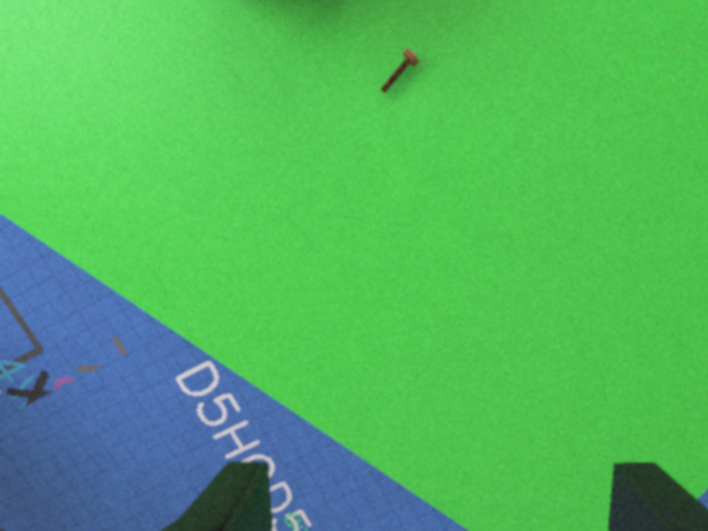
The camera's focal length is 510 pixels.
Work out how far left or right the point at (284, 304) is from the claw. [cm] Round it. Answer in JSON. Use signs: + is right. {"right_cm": -6}
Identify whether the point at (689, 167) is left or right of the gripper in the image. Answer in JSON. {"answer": "right"}
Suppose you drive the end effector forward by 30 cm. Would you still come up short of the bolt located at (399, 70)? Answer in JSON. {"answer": false}
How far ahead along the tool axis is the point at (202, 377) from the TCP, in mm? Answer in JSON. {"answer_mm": 138}
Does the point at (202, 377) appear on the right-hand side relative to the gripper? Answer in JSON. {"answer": false}
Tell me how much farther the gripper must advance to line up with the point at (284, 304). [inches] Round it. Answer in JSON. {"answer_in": 5}
